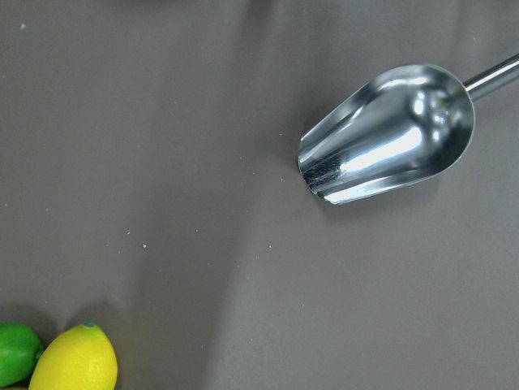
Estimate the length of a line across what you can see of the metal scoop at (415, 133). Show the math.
Physical span ≈ 10.0 cm
Edge pixels: (396, 67), (428, 177)
Span in pixels = √((428 - 396)² + (177 - 67)²) = 115 px
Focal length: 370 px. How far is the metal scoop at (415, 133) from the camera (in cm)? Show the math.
Distance from the camera = focal length · physical span / span in pixels = 370 · 10.0 / 115 = 32.2 cm
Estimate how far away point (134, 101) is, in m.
0.36
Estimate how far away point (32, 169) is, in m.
0.36
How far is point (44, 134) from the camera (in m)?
0.36
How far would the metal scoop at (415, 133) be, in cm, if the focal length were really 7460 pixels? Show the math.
Distance from the camera = focal length · physical span / span in pixels = 7460 · 10.0 / 115 = 648.7 cm
